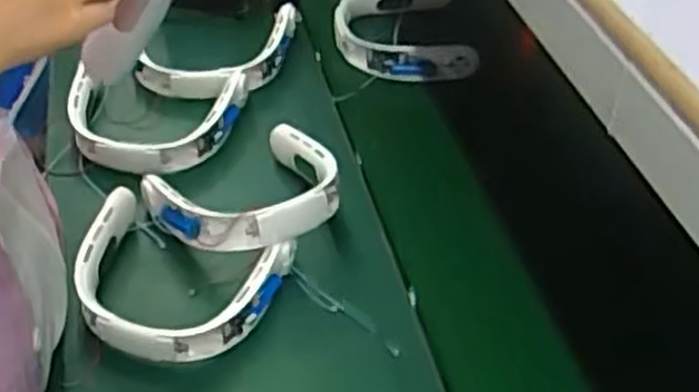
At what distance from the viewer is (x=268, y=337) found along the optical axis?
880 millimetres

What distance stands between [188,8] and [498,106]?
0.50 meters

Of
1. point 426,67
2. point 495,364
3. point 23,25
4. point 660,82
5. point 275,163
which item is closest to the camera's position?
point 660,82

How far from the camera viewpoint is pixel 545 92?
112.6cm

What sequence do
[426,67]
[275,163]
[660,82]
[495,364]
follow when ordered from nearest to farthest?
1. [660,82]
2. [495,364]
3. [275,163]
4. [426,67]

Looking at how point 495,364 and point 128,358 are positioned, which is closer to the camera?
point 128,358

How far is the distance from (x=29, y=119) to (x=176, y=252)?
28.1 centimetres

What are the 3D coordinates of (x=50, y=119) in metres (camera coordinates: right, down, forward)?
(-0.385, -0.099, 1.061)

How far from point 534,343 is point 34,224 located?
1.785ft

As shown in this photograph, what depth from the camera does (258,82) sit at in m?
1.17

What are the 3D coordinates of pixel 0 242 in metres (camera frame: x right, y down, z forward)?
(-0.265, 0.035, 0.621)

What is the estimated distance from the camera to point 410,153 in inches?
45.52

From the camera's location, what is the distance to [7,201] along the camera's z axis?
0.66 meters

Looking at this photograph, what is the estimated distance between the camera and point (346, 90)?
1.21 m

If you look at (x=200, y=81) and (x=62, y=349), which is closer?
(x=62, y=349)

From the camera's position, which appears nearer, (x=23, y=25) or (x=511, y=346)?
(x=23, y=25)

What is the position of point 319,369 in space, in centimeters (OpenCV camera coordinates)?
(-3.1, 17.4, 85.4)

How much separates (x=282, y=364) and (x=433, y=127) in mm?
450

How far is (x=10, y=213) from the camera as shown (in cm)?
66.2

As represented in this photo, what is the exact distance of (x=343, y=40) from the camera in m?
1.23

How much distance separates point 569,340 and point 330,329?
25.1 cm

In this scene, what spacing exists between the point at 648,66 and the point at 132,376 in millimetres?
594

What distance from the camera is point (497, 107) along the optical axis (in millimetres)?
1155
